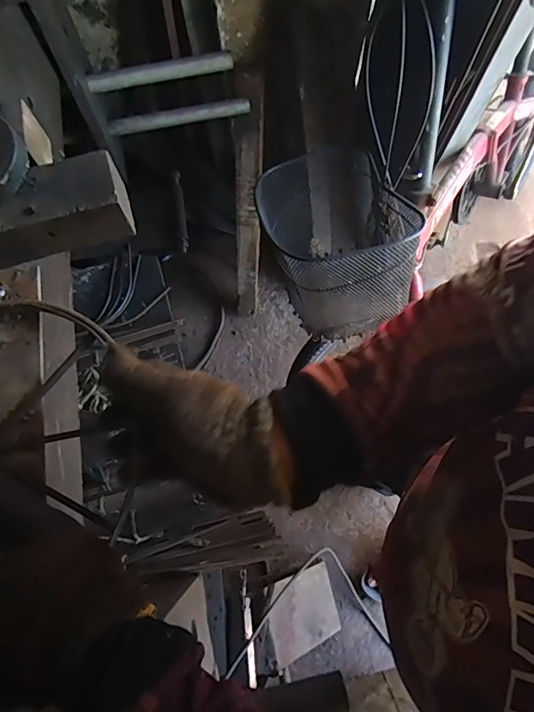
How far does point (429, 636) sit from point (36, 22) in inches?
29.69

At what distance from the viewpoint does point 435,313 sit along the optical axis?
0.994 feet

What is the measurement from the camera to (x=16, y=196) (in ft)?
1.131

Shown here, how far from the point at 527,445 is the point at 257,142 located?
948 millimetres

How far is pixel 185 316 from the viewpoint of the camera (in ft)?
4.436

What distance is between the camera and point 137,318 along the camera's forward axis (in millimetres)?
965

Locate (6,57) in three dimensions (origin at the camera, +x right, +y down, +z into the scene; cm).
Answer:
(-27.5, -31.5, 48.8)

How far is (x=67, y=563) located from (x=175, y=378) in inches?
4.91

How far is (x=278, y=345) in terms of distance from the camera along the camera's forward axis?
4.442 feet

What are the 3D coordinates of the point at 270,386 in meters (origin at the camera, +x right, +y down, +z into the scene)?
(0.011, 0.089, 1.332)

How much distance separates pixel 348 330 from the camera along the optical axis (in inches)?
33.01

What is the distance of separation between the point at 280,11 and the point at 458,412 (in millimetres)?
862

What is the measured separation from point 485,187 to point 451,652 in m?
1.257

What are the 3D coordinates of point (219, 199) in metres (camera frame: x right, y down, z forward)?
(-0.130, -0.431, 1.271)

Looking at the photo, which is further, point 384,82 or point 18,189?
point 384,82

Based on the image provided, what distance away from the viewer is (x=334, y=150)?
101.6 cm

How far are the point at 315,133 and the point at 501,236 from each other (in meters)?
0.817

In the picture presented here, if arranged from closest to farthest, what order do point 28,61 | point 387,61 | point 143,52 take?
point 28,61, point 387,61, point 143,52

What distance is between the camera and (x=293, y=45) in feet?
2.914

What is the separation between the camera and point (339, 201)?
1049mm

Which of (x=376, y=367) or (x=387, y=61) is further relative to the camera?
(x=387, y=61)

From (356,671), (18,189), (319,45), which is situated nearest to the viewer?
(18,189)

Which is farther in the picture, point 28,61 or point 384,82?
point 384,82
